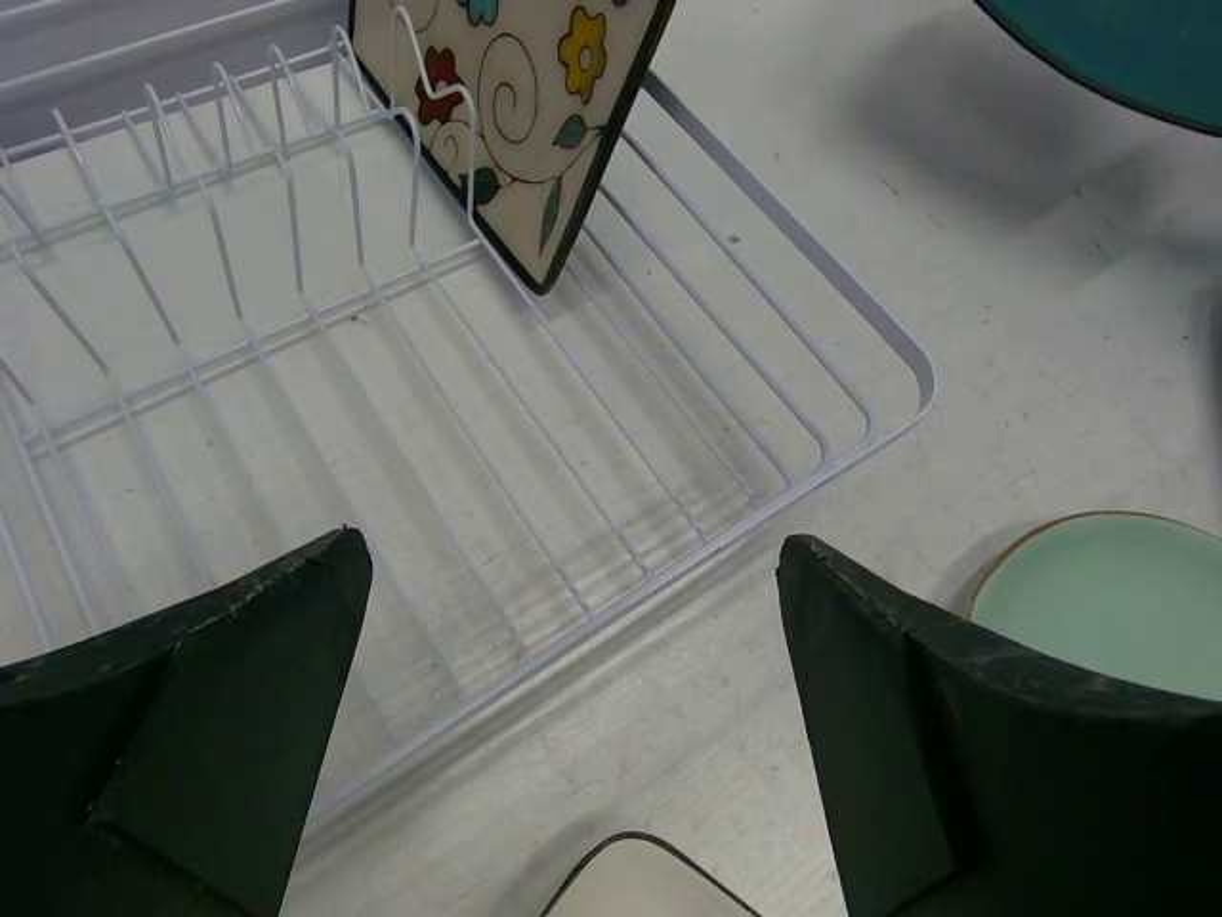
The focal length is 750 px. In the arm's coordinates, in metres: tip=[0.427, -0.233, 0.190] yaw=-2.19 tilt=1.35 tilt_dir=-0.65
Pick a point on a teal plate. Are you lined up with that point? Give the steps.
Teal plate: at (1148, 56)
Where the gripper would land if lowered straight down: (528, 695)
Offset right in the image ≈ 0.280 m
Offset up in the image ≈ 0.286 m
Image right, in the arm's axes = (cos(yaw), sin(yaw)) = (cos(-2.19), sin(-2.19)) = (-0.580, -0.814)
Image up, in the arm's axes = (-sin(yaw), cos(yaw)) = (0.814, -0.580)
Move = offset right * image right + offset up * image up = 0.280 * (-0.580, -0.814) + 0.286 * (0.814, -0.580) = (0.070, -0.394) m
Goal = tip + move = (0.427, -0.233) + (0.070, -0.394) = (0.497, -0.627) m
Length of the move = sqrt(0.070^2 + (-0.394)^2) = 0.400 m
Lined up (within 0.02 m)? 0.400 >= 0.02, so no
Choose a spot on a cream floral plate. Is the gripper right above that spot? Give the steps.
Cream floral plate: at (554, 71)
Where the gripper would land if lowered straight down: (528, 695)
Offset right in the image ≈ -0.004 m
Offset up in the image ≈ 0.237 m
Image right, in the arm's axes = (cos(yaw), sin(yaw)) = (cos(-2.19), sin(-2.19)) = (-0.580, -0.814)
Image up, in the arm's axes = (-sin(yaw), cos(yaw)) = (0.814, -0.580)
Move = offset right * image right + offset up * image up = -0.004 * (-0.580, -0.814) + 0.237 * (0.814, -0.580) = (0.195, -0.134) m
Goal = tip + move = (0.427, -0.233) + (0.195, -0.134) = (0.622, -0.367) m
Length of the move = sqrt(0.195^2 + (-0.134)^2) = 0.237 m
Lined up (within 0.02 m)? 0.237 >= 0.02, so no
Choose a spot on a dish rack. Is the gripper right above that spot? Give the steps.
Dish rack: at (270, 344)
Where the gripper would land if lowered straight down: (528, 695)
Offset right in the image ≈ -0.129 m
Offset up in the image ≈ 0.156 m
Image right, in the arm's axes = (cos(yaw), sin(yaw)) = (cos(-2.19), sin(-2.19)) = (-0.580, -0.814)
Image up, in the arm's axes = (-sin(yaw), cos(yaw)) = (0.814, -0.580)
Move = offset right * image right + offset up * image up = -0.129 * (-0.580, -0.814) + 0.156 * (0.814, -0.580) = (0.202, 0.015) m
Goal = tip + move = (0.427, -0.233) + (0.202, 0.015) = (0.629, -0.218) m
Length of the move = sqrt(0.202^2 + 0.015^2) = 0.203 m
Lined up (within 0.02 m)? 0.203 >= 0.02, so no
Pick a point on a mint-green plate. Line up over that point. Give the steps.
Mint-green plate: at (1114, 593)
Where the gripper would land if lowered straight down: (528, 695)
Offset right in the image ≈ 0.270 m
Offset up in the image ≈ 0.050 m
Image right, in the arm's axes = (cos(yaw), sin(yaw)) = (cos(-2.19), sin(-2.19)) = (-0.580, -0.814)
Image up, in the arm's axes = (-sin(yaw), cos(yaw)) = (0.814, -0.580)
Move = offset right * image right + offset up * image up = 0.270 * (-0.580, -0.814) + 0.050 * (0.814, -0.580) = (-0.116, -0.249) m
Goal = tip + move = (0.427, -0.233) + (-0.116, -0.249) = (0.311, -0.482) m
Length of the move = sqrt((-0.116)^2 + (-0.249)^2) = 0.275 m
Lined up before the move (within 0.02 m)? 0.275 >= 0.02, so no
